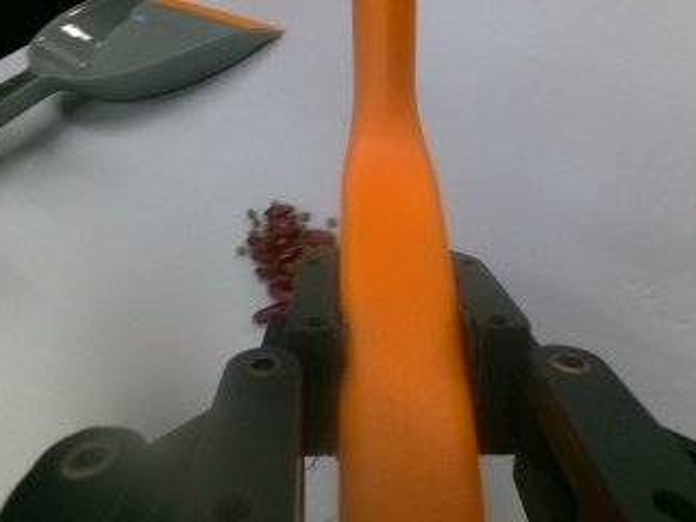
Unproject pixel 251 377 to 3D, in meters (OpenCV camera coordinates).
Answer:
(-0.014, 0.017, 0.067)

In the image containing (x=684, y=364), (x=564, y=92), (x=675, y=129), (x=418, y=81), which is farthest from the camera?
(x=418, y=81)

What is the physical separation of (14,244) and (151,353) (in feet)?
0.450

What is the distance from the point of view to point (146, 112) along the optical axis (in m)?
0.330

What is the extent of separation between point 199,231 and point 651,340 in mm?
208

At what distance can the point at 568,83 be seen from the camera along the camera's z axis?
0.259m

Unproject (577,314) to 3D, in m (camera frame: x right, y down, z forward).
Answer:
(0.087, 0.020, 0.180)

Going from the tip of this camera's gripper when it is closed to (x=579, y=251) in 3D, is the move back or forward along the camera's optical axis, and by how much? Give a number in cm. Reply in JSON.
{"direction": "forward", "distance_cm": 8.4}

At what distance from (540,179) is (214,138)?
0.193 m

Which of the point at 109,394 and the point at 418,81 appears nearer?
the point at 109,394

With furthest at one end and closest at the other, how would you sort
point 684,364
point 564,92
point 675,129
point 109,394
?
point 564,92, point 675,129, point 109,394, point 684,364

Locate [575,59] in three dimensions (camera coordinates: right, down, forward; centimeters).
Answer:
(13.0, -11.5, 26.9)

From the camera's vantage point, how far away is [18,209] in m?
0.294

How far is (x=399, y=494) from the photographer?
62 mm

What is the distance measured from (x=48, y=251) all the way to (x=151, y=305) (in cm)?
8.9

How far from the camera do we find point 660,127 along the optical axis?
0.745 ft

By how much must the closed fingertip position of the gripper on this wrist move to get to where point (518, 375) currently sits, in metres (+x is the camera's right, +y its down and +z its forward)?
(0.017, 0.011, -0.042)

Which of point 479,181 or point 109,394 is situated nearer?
point 109,394

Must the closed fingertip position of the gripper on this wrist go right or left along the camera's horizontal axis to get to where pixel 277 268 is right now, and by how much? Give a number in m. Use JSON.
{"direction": "left", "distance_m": 0.041}

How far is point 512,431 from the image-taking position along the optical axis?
0.073 metres

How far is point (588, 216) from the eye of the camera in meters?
0.205

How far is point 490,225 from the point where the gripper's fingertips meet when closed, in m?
0.118

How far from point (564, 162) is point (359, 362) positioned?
0.190 meters

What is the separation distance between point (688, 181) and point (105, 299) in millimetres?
277

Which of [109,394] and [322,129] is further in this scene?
[322,129]

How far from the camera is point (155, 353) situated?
0.685 ft

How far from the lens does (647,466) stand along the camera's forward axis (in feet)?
0.157
